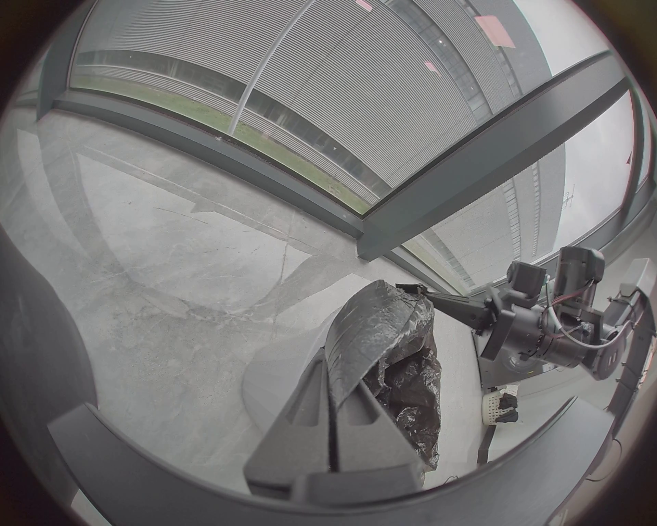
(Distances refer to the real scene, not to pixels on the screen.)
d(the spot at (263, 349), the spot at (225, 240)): 0.239 metres
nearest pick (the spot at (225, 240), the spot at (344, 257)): the spot at (225, 240)
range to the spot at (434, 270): 1.005 metres
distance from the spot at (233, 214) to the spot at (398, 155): 0.488 metres
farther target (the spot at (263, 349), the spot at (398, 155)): the spot at (398, 155)
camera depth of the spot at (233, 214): 0.386 metres
